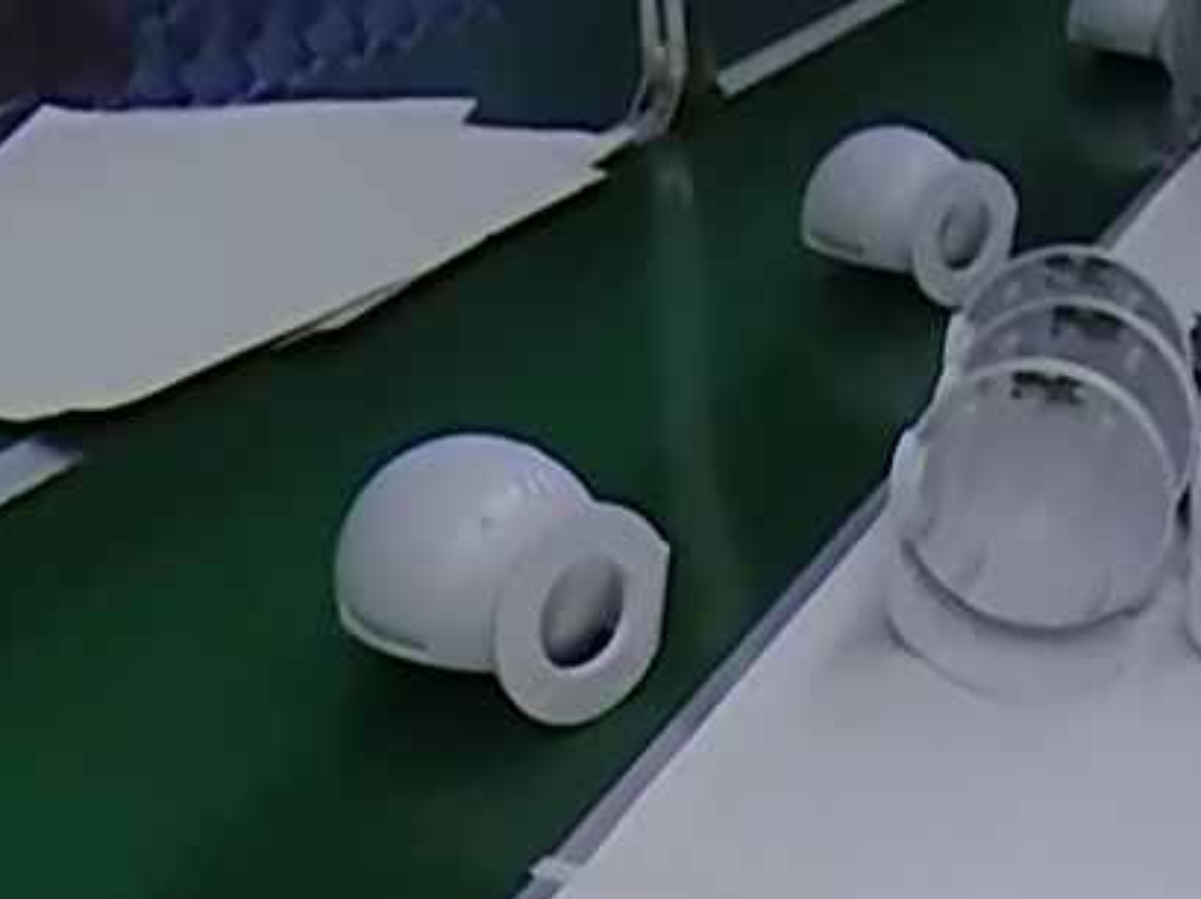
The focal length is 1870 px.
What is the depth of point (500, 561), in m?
0.719
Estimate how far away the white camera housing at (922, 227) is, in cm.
110.1
